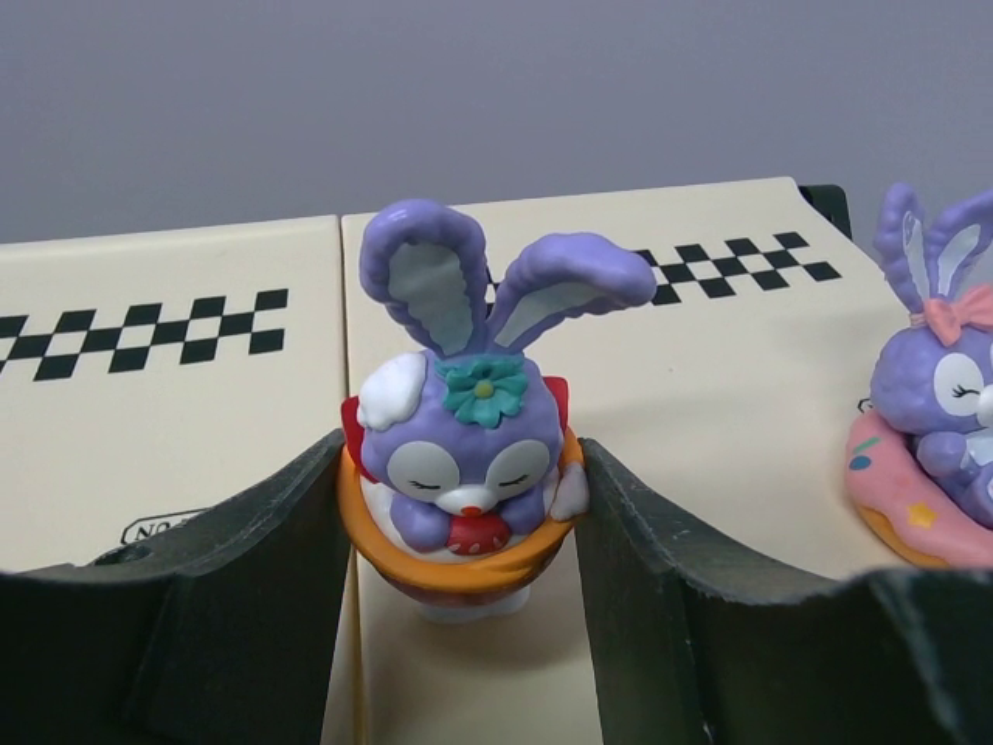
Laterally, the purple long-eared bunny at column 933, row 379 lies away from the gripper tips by 115 mm to the right.
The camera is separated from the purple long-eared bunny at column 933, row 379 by 150 mm.
